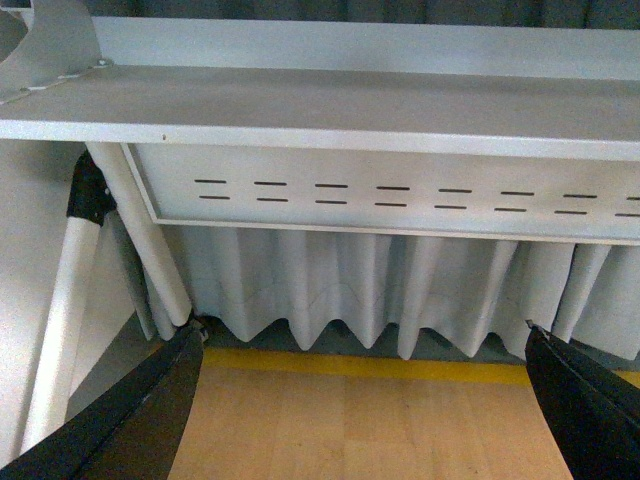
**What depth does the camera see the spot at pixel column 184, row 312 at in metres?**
0.696

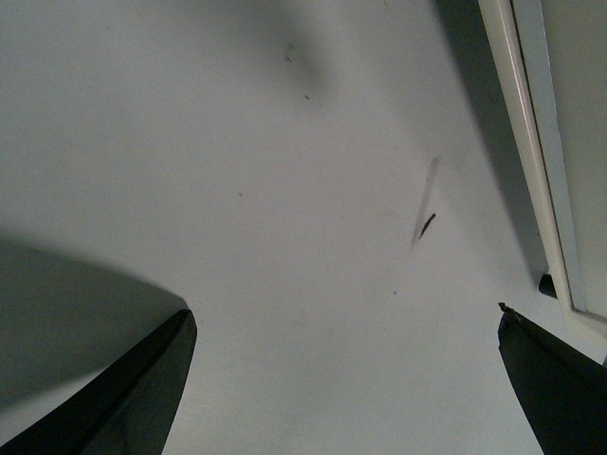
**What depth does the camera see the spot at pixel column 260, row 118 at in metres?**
0.101

